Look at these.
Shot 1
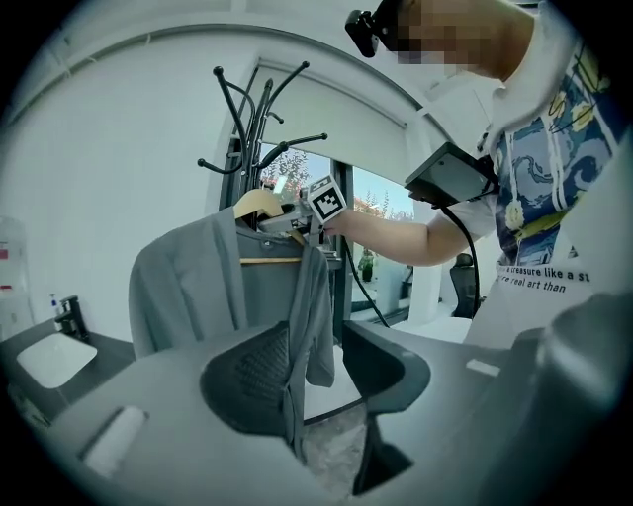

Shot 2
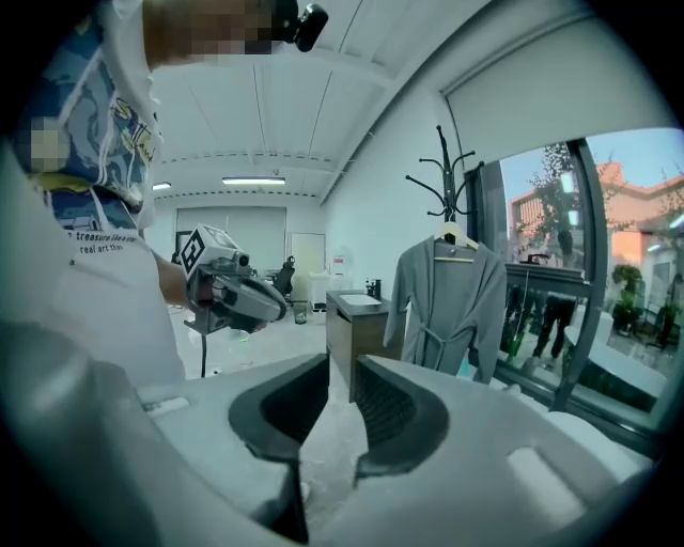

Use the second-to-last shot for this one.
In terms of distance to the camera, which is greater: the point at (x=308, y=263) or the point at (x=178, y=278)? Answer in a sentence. Of the pair the point at (x=308, y=263) and the point at (x=178, y=278), the one farther out is the point at (x=308, y=263).
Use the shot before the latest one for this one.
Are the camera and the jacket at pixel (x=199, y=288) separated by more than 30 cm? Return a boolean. false
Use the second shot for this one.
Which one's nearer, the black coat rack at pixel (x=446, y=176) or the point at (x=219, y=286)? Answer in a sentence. In the depth comparison of the black coat rack at pixel (x=446, y=176) and the point at (x=219, y=286), the closer one is the point at (x=219, y=286).
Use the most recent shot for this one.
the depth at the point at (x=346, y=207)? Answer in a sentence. The camera depth at the point at (x=346, y=207) is 267.0 cm.
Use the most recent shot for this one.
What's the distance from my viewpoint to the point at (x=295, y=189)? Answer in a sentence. The point at (x=295, y=189) lies at roughly 394.3 cm from the camera.
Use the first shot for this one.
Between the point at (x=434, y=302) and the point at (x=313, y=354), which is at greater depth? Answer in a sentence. As for the point at (x=434, y=302) and the point at (x=313, y=354), the farther away is the point at (x=434, y=302).
